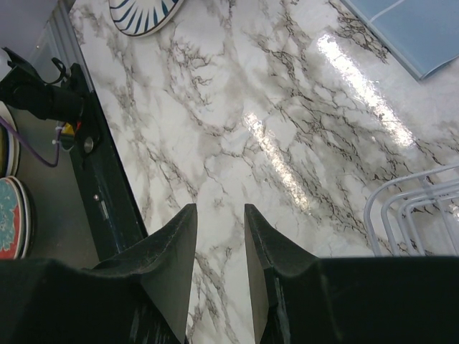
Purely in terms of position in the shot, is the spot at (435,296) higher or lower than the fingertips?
lower

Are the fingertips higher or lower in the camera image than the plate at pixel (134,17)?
lower

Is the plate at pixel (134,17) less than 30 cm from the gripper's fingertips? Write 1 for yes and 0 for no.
0

